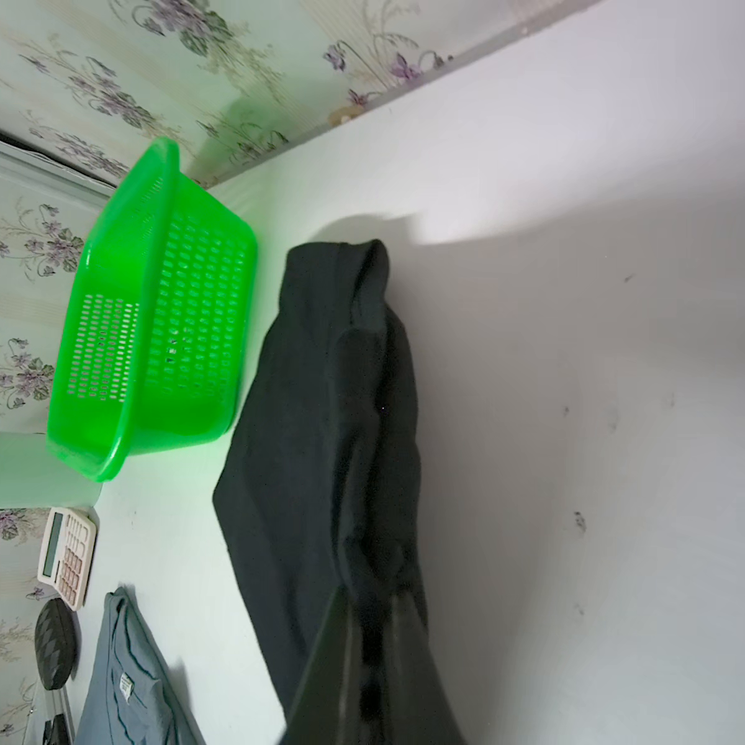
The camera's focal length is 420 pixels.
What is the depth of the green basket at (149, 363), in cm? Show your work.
True size ≈ 19.9 cm
Edge pixels: (135, 453), (182, 175)
Apparent size = √((182 - 135)² + (453 - 175)²) = 282 px
Depth = focal length · true size / apparent size = 420 · 19.9 / 282 = 29.6 cm
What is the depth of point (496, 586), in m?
0.178
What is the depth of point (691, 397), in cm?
14.1
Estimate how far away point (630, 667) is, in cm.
14.1
